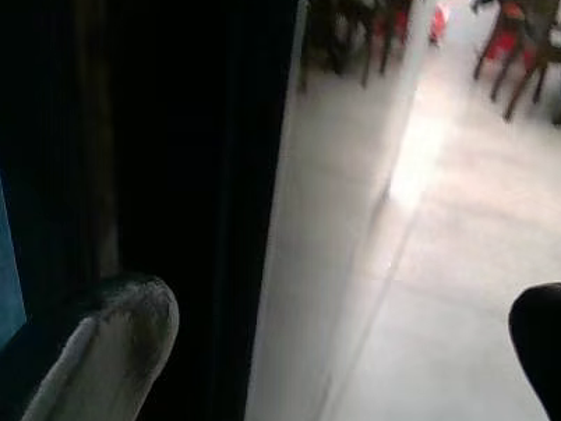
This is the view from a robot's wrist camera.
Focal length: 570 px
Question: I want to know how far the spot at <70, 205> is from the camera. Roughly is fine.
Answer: Roughly 13 centimetres.

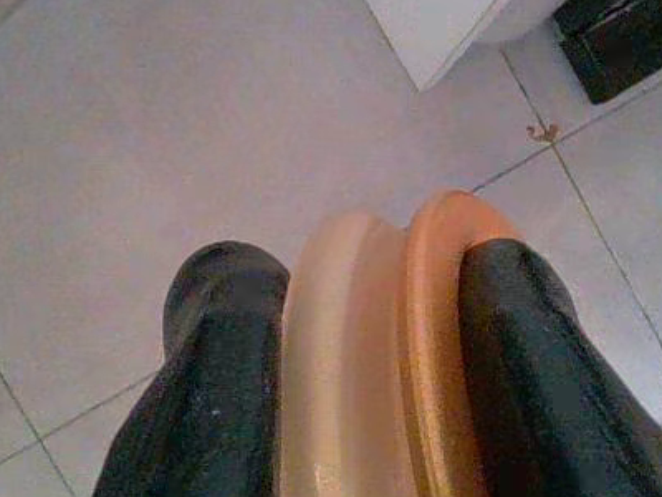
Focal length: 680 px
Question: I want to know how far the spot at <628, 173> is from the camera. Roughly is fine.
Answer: Roughly 63 centimetres.

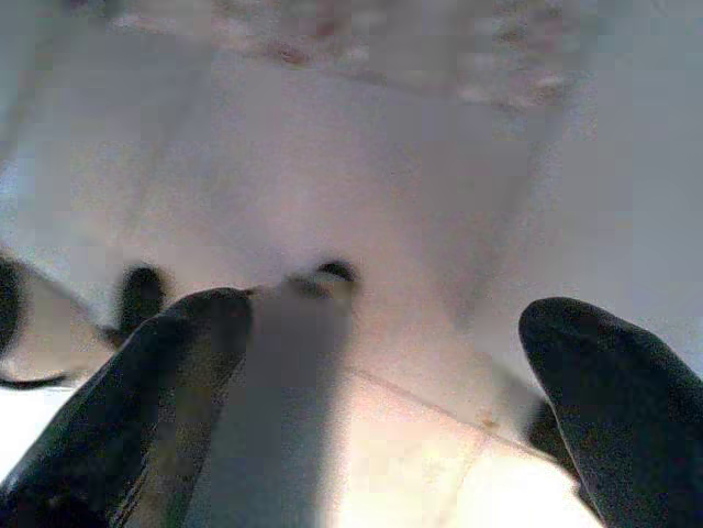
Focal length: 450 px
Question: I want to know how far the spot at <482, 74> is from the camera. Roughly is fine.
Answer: Roughly 62 centimetres.

